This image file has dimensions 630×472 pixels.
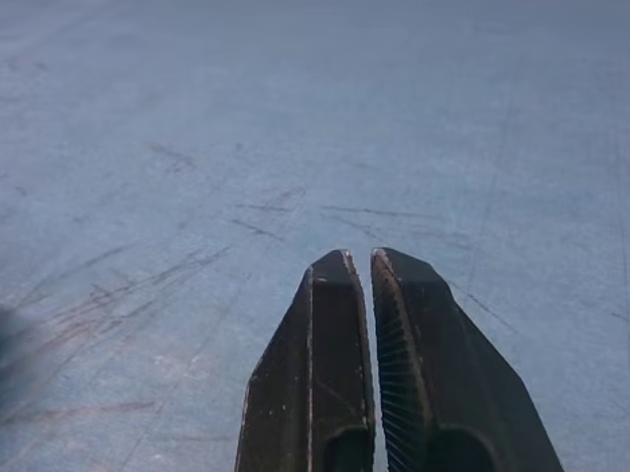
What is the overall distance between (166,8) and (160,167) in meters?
0.221

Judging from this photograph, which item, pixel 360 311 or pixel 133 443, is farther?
pixel 133 443

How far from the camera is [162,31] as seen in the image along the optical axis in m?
0.359

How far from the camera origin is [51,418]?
0.148 m

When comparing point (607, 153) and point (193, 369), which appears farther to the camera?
point (607, 153)

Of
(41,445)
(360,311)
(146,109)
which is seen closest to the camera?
(360,311)

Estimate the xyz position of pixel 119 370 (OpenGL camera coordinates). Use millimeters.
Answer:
(-59, -40, -158)

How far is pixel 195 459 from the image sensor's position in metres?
0.140

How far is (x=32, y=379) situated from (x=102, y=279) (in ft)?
0.135

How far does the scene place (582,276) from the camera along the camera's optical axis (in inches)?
7.27

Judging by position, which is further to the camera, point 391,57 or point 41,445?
point 391,57

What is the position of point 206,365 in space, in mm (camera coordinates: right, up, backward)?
(-33, -38, -160)

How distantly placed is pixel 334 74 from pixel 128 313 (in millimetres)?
184

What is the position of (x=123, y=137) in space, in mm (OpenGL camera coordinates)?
(-94, 48, -253)

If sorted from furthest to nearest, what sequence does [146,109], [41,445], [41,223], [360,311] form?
[146,109] → [41,223] → [41,445] → [360,311]

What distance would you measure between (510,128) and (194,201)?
15.1cm

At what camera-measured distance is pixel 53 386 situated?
155 millimetres

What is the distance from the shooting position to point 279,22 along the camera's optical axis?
364 mm

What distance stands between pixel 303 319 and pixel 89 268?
138mm

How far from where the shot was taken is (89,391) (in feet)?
0.503

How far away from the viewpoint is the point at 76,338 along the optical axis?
0.168m

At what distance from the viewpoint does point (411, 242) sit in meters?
0.195

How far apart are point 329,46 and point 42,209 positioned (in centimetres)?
19.7
